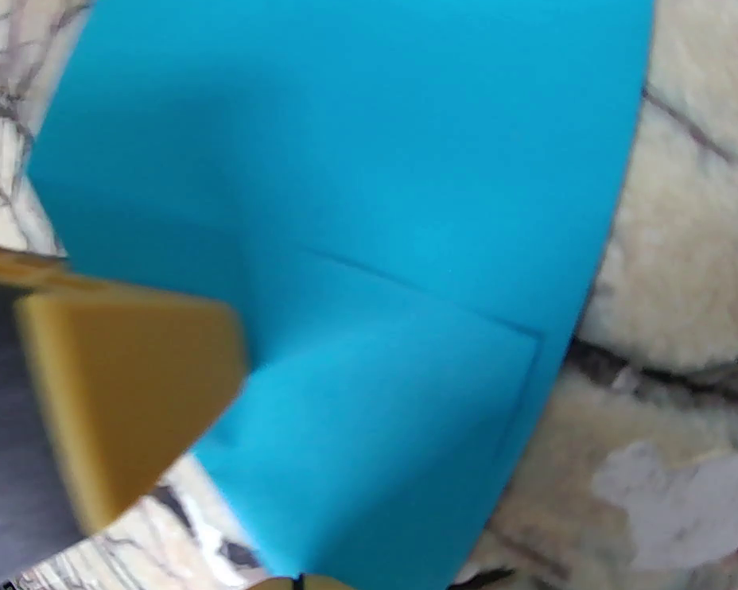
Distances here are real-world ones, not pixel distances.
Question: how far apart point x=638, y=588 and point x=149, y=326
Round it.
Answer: Looks like 0.09 meters.

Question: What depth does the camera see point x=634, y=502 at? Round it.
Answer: The depth is 0.07 meters.

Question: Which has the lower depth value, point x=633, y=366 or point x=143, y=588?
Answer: point x=633, y=366

